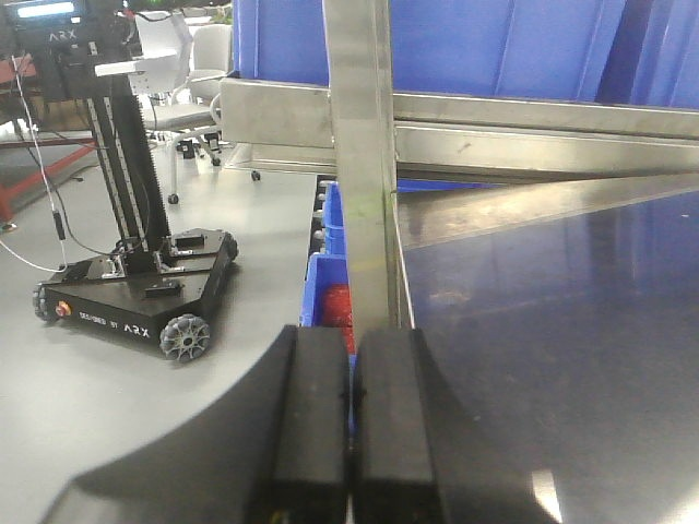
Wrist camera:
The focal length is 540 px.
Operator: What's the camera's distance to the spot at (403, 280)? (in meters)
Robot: 0.436 meters
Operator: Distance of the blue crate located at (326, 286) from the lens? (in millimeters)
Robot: 1265 millimeters
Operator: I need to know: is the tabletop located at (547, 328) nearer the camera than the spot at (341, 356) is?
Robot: No
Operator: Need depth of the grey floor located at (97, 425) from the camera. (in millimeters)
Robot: 1346 millimeters
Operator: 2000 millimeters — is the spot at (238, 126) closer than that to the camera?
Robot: Yes
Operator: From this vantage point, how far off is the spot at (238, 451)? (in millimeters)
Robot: 71 millimeters
